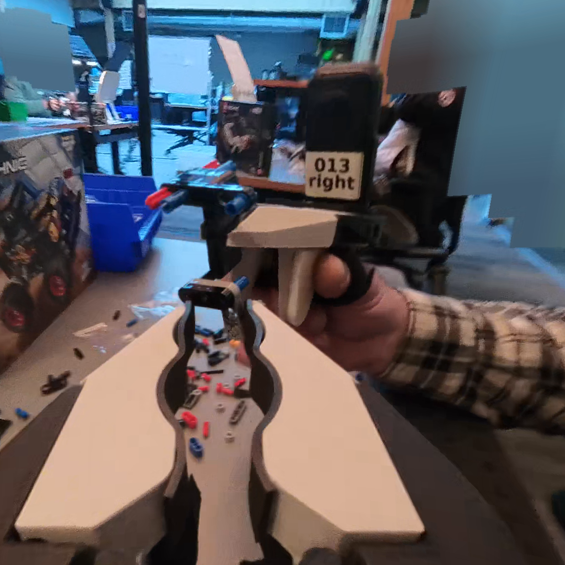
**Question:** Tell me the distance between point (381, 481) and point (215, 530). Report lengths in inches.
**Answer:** about 8.0 inches

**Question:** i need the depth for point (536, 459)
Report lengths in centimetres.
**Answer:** about 132.9 centimetres

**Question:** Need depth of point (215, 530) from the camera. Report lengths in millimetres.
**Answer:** about 222 millimetres

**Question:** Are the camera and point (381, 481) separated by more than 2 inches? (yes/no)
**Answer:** yes

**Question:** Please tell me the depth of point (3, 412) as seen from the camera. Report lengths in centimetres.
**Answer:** about 28.1 centimetres

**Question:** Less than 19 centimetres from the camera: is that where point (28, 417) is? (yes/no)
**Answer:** no

